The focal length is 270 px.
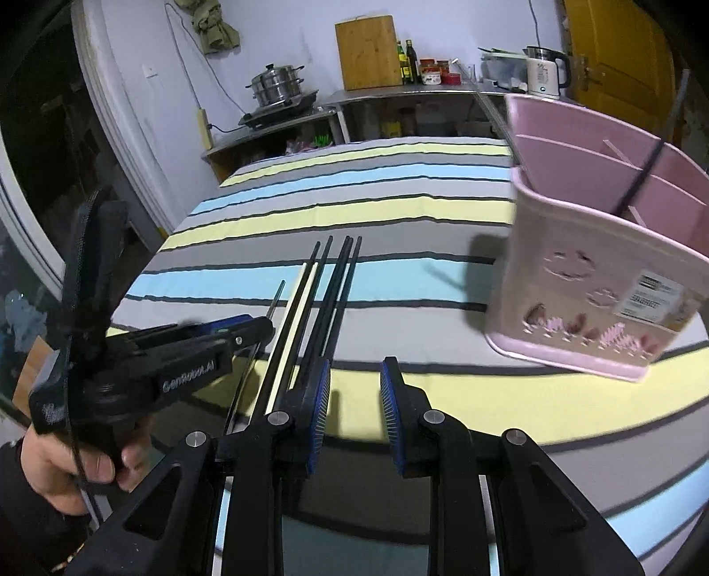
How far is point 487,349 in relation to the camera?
159 millimetres

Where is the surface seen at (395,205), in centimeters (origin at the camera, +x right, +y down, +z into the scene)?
(4.9, -10.1, 28.9)

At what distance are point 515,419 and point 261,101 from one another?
148.6cm

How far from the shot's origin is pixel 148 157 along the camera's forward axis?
0.845 m

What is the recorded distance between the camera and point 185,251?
351 mm

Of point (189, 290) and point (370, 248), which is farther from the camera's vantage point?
point (189, 290)

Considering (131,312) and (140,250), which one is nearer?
(131,312)

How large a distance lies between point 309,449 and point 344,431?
0.086 meters

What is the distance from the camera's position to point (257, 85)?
0.970 m

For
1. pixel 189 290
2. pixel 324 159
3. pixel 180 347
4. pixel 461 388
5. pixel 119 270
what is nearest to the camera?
pixel 180 347

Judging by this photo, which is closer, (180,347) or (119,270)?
(180,347)

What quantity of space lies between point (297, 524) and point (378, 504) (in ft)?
0.161

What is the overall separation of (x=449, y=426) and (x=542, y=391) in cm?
10.6

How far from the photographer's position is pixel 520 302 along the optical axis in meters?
0.127

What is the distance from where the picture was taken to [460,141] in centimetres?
40.7

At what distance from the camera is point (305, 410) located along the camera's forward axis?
3.31 inches

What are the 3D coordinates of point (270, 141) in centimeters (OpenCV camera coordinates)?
(-42.4, -81.7, 121.6)

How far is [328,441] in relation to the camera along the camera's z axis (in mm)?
145

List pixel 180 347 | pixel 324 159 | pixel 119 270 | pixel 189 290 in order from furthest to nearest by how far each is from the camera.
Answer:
pixel 119 270
pixel 324 159
pixel 189 290
pixel 180 347

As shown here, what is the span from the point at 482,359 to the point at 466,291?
0.058 meters

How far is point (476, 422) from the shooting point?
13.2 centimetres

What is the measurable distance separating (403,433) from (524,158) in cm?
13.6

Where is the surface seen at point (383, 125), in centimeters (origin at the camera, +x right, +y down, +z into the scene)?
(16.4, -90.0, 122.2)
